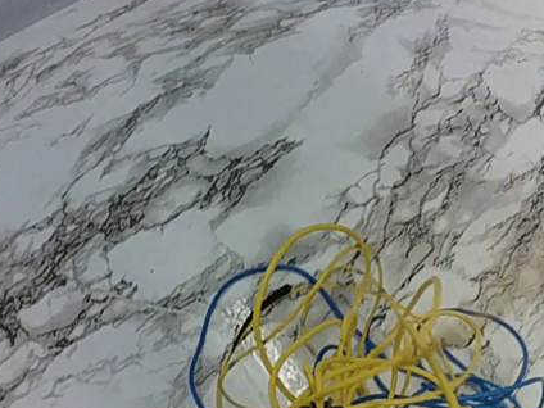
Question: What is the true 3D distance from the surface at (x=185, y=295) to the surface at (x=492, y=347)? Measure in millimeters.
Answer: 142 millimeters.

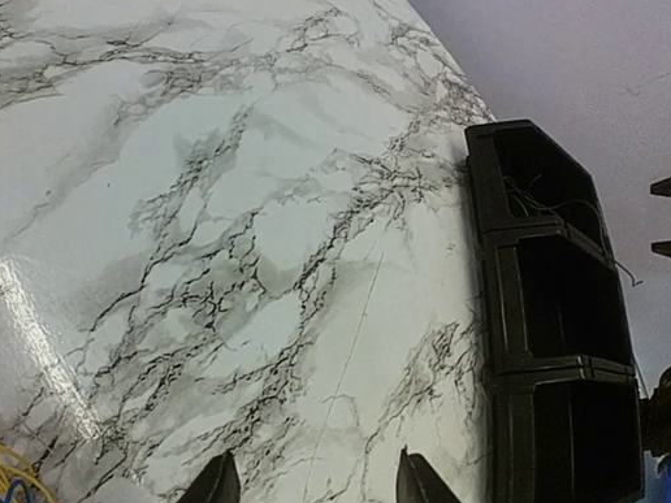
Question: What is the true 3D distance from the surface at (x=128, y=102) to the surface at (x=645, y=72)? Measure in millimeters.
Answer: 569 millimeters.

